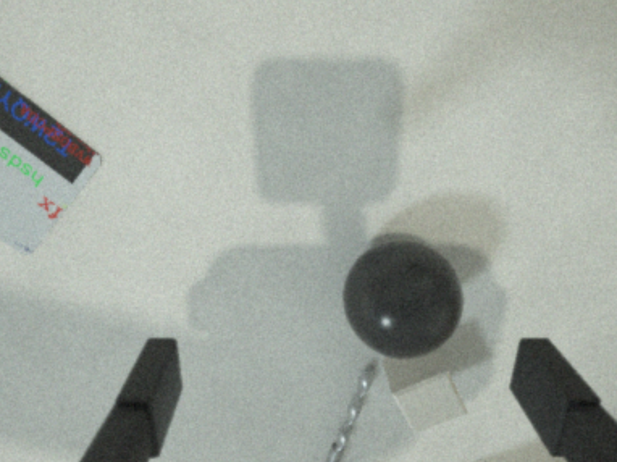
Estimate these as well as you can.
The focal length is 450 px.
lateral/vertical alignment correction for point <367, 197>
right by 0.016 m, up by 0.009 m
lateral/vertical alignment correction for the block at pixel <423, 390>
right by 0.039 m, down by 0.062 m
lateral/vertical alignment correction for point <272, 146>
left by 0.020 m, up by 0.029 m
Which way in the onboard image, up or down, gets the tool pointing at the drill bit at pixel <341, 440>?
down
How far must the jaws travel forward to reach the level of the block at pixel <423, 390>?
0.062 m
